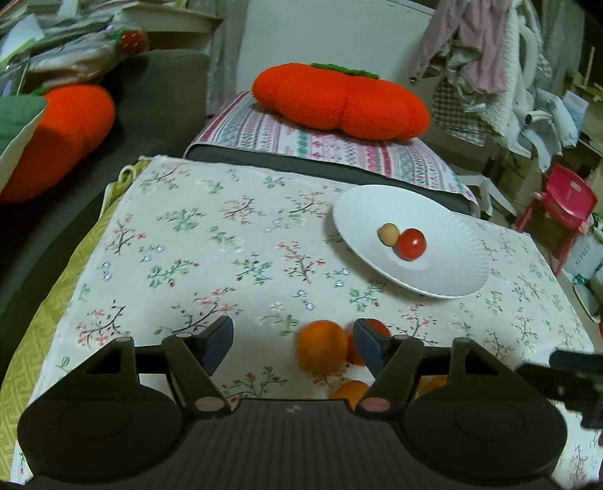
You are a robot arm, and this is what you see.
- Would a photo of the red tomato at pixel (411, 244) taken from the same distance as one of the orange plush cushion at pixel (365, 107) show it smaller?
- yes
- If the camera focused exactly on the red tomato at pixel (411, 244), would the small orange fruit at pixel (321, 341) be blurred because it lies in front of the focus or behind the focus?
- in front of the focus
- Would the red tomato at pixel (411, 244) mostly fit inside a crop of the image's left half?
- no
- Centered and lined up on top of the small orange fruit at pixel (321, 341), would the orange plush cushion at pixel (365, 107) extend past both ends of it?
- yes
